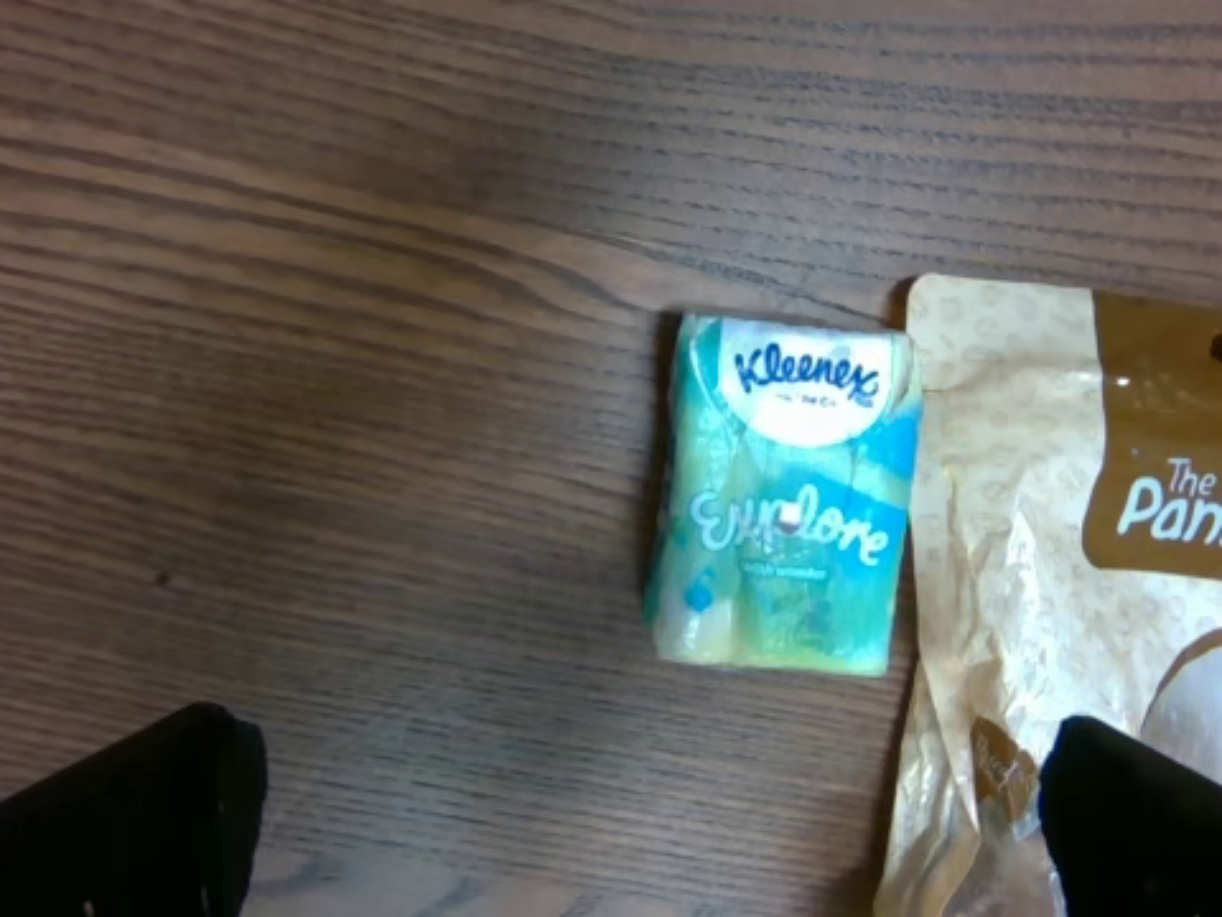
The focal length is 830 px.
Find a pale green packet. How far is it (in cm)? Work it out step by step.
Position in the image: (798, 403)
Endpoints: (765, 666), (804, 329)
Apparent span = √((804 − 765)² + (666 − 329)²) = 339 px
Physical span ≈ 7.2 cm
Distance = focal length × physical span / apparent span = 830 × 7.2 / 339 = 17.6 cm
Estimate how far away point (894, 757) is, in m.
0.215
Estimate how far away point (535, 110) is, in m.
0.182
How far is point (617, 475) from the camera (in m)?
0.197
